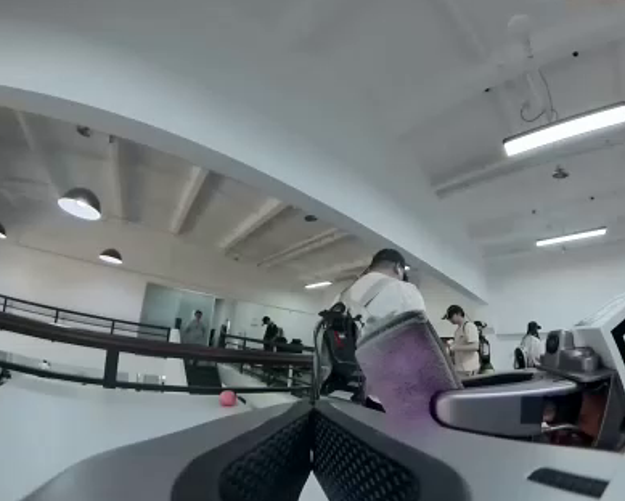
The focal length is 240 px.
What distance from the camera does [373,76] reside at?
2335 millimetres

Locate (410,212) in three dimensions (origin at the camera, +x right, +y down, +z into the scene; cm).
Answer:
(122.6, -49.2, 295.1)

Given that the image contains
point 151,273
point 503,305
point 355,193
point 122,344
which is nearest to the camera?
point 122,344

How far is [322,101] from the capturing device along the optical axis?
7.993ft

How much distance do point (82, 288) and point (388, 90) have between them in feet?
23.327

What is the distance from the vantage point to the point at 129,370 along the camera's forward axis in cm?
441.5

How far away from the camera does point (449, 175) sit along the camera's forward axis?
3.439 meters

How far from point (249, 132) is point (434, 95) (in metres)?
2.138

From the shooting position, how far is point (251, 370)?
5020mm

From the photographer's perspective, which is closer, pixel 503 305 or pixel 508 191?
pixel 508 191

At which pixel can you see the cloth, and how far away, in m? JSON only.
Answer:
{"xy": [404, 365], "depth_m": 0.162}

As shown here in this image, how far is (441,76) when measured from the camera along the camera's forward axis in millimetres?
2173

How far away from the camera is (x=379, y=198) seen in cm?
257.5

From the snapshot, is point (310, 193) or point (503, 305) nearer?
point (310, 193)

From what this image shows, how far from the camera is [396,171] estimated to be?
2.974 m

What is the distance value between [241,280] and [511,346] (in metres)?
6.876

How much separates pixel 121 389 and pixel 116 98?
65.17 inches

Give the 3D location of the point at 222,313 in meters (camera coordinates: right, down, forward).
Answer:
(-2.489, 1.719, 6.273)
